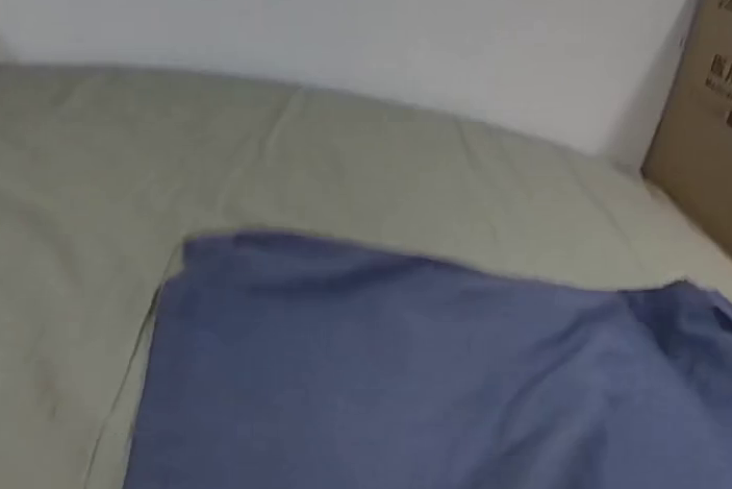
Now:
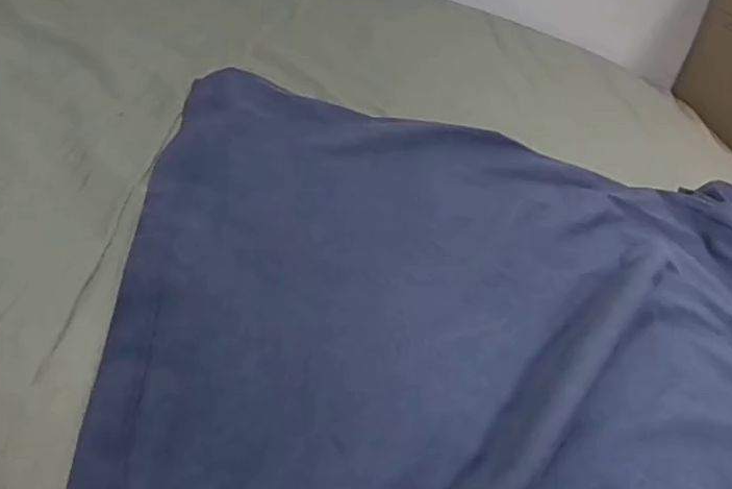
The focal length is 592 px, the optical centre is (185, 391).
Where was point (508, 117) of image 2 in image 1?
[487, 258]
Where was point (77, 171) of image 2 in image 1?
[46, 397]
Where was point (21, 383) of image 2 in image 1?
out of view
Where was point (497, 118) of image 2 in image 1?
[476, 262]
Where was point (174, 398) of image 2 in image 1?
out of view
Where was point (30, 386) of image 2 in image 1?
out of view
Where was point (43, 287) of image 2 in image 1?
out of view
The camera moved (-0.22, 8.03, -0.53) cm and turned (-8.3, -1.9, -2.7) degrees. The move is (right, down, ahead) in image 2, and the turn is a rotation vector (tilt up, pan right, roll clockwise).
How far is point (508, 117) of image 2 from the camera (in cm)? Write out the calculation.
Match in image 1: (487, 258)
Lens distortion: too large to triangulate
Depth by eye: about 47.3 cm
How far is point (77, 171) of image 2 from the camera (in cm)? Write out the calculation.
Match in image 1: (46, 397)
Lens distortion: too large to triangulate
Depth by eye: about 32.4 cm
